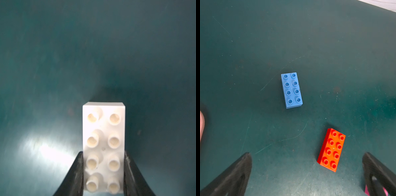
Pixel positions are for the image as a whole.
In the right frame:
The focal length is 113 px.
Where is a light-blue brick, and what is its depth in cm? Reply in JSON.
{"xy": [291, 90], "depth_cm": 21.9}
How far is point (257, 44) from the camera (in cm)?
25.1
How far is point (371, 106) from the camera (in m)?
0.27
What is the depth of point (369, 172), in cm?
8.7
